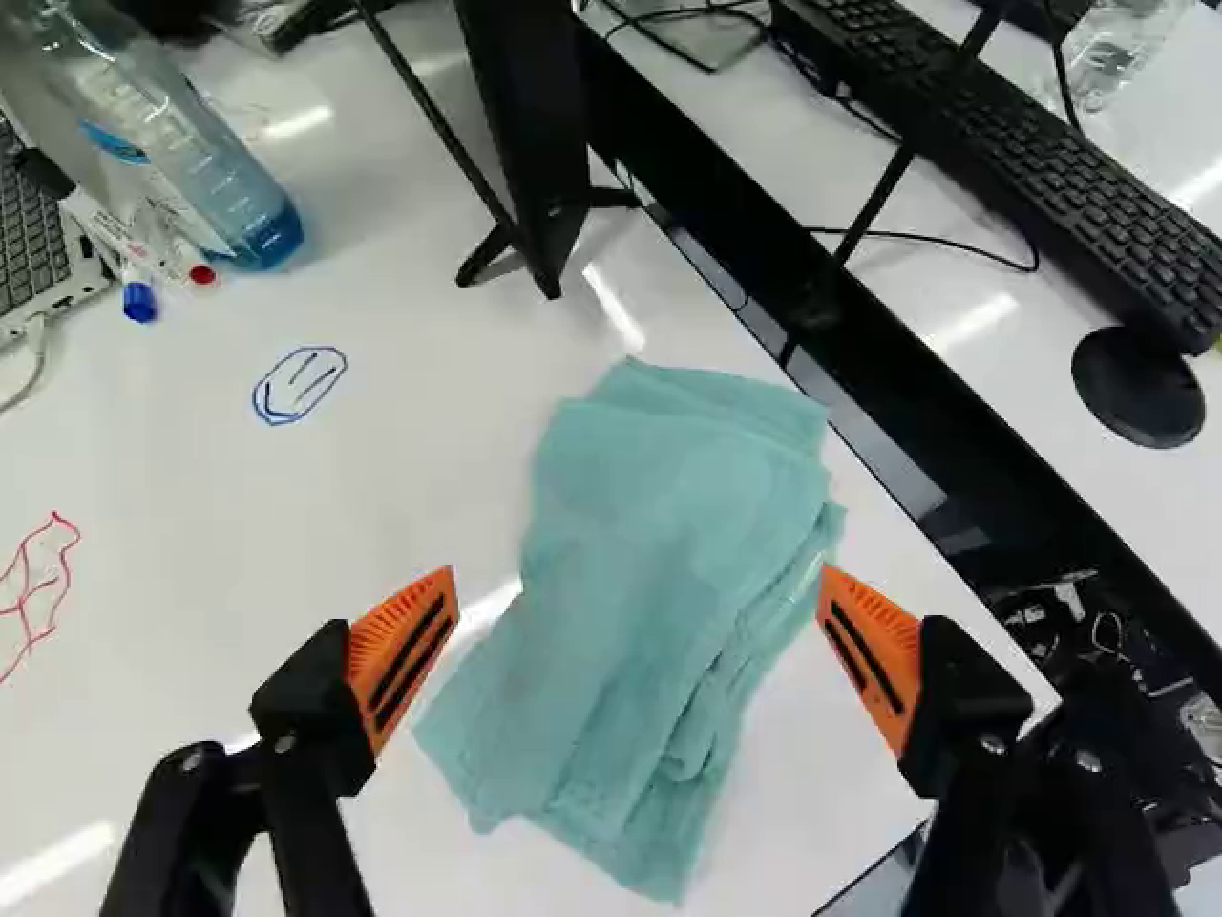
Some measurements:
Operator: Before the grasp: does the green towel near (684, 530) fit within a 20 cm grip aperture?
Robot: Yes.
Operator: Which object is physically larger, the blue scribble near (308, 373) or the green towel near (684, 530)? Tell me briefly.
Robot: I'd go with the green towel.
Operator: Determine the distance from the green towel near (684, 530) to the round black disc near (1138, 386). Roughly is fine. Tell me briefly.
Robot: approx 32 cm
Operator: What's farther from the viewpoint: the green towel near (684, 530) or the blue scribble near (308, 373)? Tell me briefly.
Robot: Probably the blue scribble.
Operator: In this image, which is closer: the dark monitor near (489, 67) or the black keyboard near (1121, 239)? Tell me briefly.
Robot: That would be the dark monitor.
